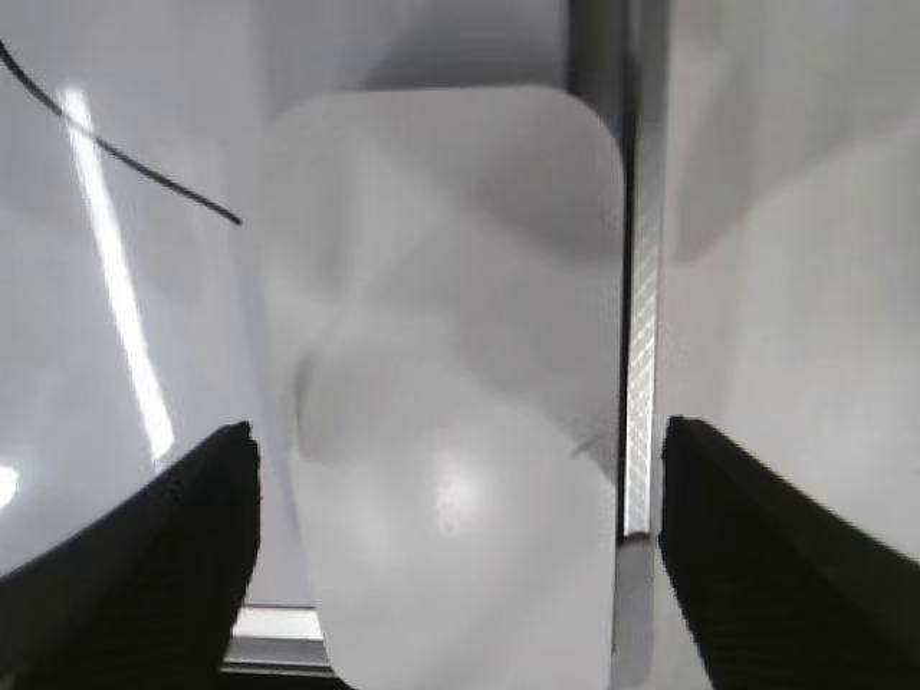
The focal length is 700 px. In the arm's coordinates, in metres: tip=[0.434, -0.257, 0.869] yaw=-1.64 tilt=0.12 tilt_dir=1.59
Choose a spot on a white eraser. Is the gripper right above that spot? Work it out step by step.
White eraser: pixel (444, 315)
Going straight down, the gripper lands at: (459, 446)
Error right in the image ≈ -0.004 m
Error up in the image ≈ 0.025 m
Image right, in the arm's axes = (cos(yaw), sin(yaw)) = (cos(-1.64), sin(-1.64)) = (-0.069, -0.998)
Image up, in the arm's axes = (-sin(yaw), cos(yaw)) = (0.998, -0.069)
Move = error right × image right + error up × image up = -0.004 × (-0.069, -0.998) + 0.025 × (0.998, -0.069) = (0.025, 0.002) m
New position = tip + move = (0.434, -0.257) + (0.025, 0.002) = (0.459, -0.255) m
Length of the move = √(0.025² + 0.002²) = 0.025 m
Lined up (within 0.02 m)? 0.025 ≥ 0.02, so no
